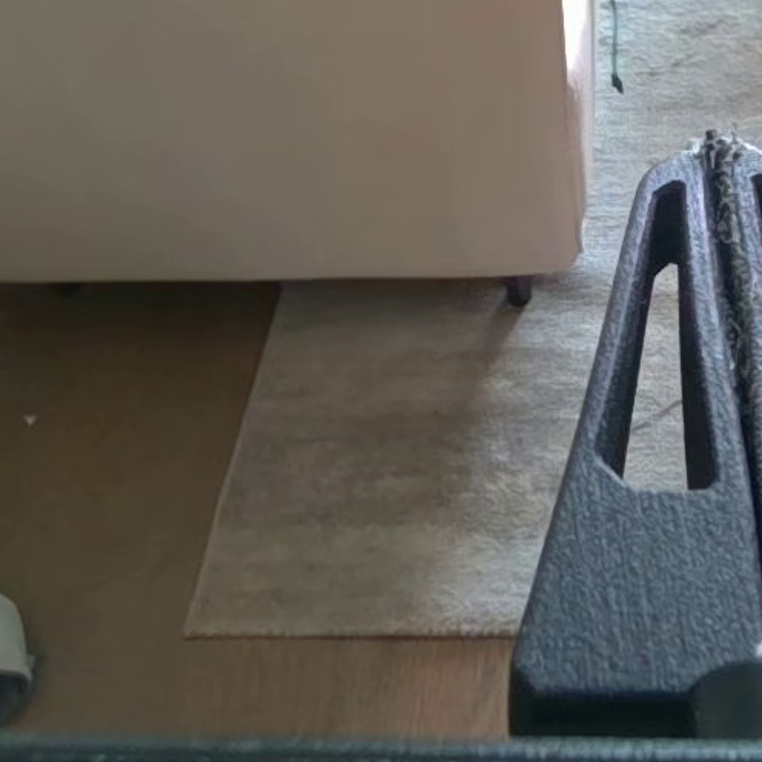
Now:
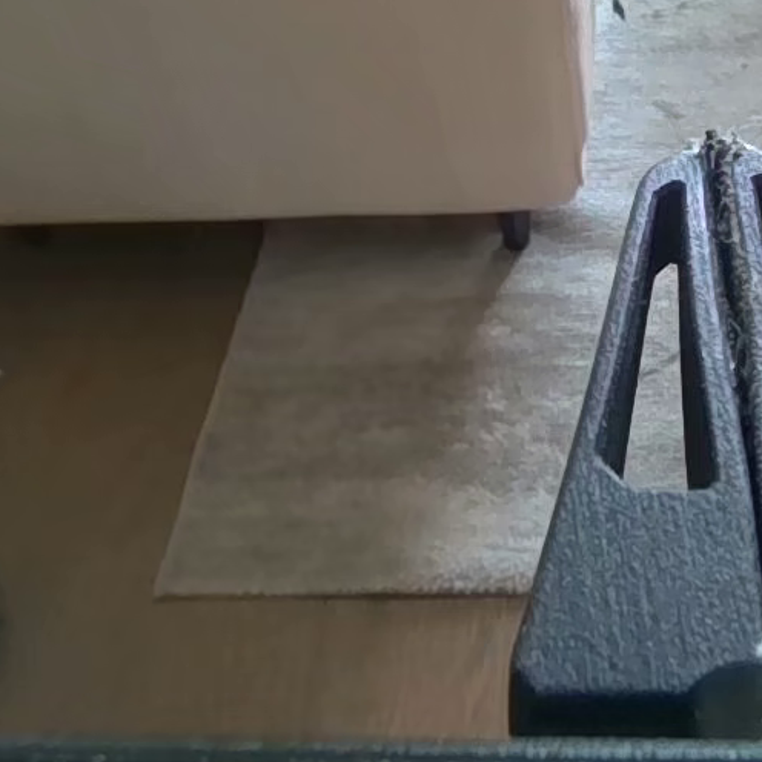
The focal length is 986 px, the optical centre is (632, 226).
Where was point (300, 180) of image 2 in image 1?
[320, 247]
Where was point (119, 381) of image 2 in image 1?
[146, 429]
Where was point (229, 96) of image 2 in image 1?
[257, 174]
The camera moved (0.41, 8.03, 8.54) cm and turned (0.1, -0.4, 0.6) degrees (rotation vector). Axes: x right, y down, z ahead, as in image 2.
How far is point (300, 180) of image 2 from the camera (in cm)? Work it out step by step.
Same point in image 1: (320, 247)
Lens distortion: small
Corrected for the turn = (320, 247) rotated by (-0.1, 0.4, -0.6) degrees = (328, 252)
Disparity in y = 252 - 180 = 72 px
Pixels from centre = 252 - 226 = 26 px
Depth = (focal length × move down - pixels from centre × move ahead) / disparity = (986 × 8.03 - 26 × 8.54) / 72 = (7917.58 - 222.04) / 72 = 7695.54 / 72 = 106.9 cm
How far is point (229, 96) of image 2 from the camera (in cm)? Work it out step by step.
Same point in image 1: (257, 174)
Lens distortion: small
Corrected for the turn = (257, 174) rotated by (-0.1, 0.4, -0.6) degrees = (264, 180)
Disparity in y = 180 - 96 = 84 px
Pixels from centre = 180 - 226 = -46 px
Depth = (focal length × move down - pixels from centre × move ahead) / disparity = (986 × 8.03 - (-46) × 8.54) / 84 = (7917.58 - (-392.84)) / 84 = 8310.42 / 84 = 98.9 cm
